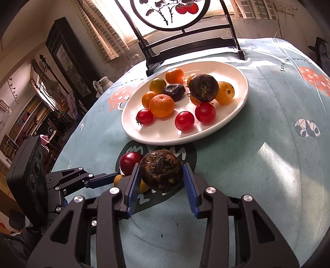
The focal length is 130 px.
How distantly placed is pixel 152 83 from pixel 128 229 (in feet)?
0.963

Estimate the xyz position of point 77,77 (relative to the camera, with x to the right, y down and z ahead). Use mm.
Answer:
(-1137, -762, 1267)

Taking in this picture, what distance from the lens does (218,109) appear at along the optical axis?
0.186 m

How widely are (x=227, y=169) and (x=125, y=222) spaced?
152 mm

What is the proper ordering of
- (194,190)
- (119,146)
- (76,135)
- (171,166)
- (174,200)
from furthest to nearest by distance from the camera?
1. (76,135)
2. (119,146)
3. (174,200)
4. (171,166)
5. (194,190)

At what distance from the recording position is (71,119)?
250.2 cm

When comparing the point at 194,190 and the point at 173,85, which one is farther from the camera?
the point at 173,85

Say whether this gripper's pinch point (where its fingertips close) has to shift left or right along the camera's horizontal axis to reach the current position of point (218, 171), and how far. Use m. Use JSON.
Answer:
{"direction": "right", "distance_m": 0.063}

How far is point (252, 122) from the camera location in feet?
0.486

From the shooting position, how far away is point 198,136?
5.55 inches

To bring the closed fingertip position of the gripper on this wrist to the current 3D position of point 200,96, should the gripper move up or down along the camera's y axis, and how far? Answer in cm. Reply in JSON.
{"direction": "up", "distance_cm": 8.9}

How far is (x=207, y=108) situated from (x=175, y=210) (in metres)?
0.136

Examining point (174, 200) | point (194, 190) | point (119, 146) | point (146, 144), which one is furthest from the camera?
point (119, 146)

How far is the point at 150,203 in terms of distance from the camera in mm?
148

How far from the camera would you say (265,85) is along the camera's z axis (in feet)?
0.557

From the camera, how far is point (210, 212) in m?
0.065

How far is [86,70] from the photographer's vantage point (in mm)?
1220

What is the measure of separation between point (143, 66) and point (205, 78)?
1.772 feet

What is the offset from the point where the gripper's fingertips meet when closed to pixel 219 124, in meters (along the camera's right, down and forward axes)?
(0.063, -0.048, 0.006)

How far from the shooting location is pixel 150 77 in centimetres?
40.1

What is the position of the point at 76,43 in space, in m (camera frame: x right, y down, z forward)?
(-1.090, -1.130, 0.983)

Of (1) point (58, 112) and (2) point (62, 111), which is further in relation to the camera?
(1) point (58, 112)

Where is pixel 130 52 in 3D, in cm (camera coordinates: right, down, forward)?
(-34.2, -83.3, 106.7)

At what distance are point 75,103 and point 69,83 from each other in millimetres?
353

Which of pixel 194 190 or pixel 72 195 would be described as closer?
pixel 194 190

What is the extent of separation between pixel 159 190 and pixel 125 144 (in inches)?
6.02

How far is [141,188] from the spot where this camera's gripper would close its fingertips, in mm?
49
